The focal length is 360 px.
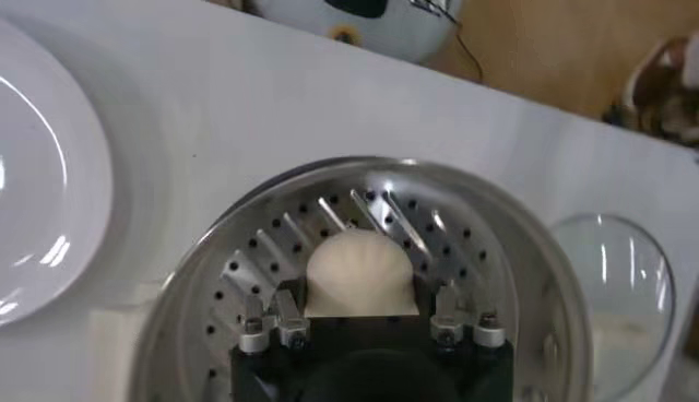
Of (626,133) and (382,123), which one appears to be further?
(626,133)

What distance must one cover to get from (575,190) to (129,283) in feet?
1.872

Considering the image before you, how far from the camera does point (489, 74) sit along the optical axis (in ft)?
3.563

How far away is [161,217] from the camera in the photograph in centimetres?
39.9

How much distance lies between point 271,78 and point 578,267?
481 mm

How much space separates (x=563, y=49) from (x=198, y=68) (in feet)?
3.796

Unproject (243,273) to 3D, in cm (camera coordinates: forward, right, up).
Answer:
(27.7, -8.4, -5.1)

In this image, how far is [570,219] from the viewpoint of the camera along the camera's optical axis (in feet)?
1.611

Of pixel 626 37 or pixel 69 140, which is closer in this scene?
pixel 69 140

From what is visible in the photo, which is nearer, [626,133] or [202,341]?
[202,341]

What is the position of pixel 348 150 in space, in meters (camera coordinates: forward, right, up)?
(0.425, -0.004, 0.067)

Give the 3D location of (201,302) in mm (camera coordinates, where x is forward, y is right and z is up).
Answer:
(270, -113, -71)

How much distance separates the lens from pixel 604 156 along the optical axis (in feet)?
1.592

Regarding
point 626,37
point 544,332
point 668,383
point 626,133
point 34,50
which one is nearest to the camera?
point 544,332

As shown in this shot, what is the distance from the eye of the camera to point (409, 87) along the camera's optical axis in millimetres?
425

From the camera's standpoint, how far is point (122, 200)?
0.389 meters

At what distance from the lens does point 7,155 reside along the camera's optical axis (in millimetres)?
359

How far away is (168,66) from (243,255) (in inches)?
9.43

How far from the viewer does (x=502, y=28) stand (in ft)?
3.538

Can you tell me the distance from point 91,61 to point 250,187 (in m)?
0.202

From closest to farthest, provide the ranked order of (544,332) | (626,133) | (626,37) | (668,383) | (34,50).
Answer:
(544,332) → (34,50) → (626,133) → (668,383) → (626,37)

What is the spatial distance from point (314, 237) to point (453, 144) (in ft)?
0.812

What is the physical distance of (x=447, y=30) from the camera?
3.001 feet
